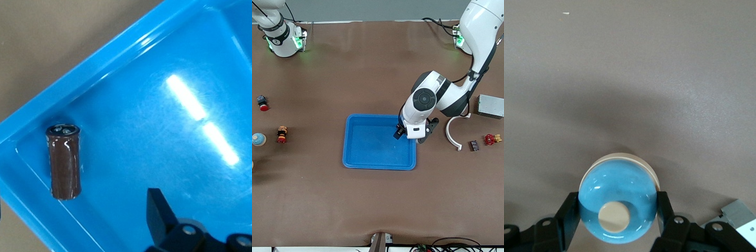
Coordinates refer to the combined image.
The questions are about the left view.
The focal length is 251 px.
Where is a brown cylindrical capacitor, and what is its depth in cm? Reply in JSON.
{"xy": [64, 162], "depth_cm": 20.8}
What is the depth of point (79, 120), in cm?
22.6
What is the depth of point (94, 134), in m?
0.23
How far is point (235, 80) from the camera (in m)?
0.21
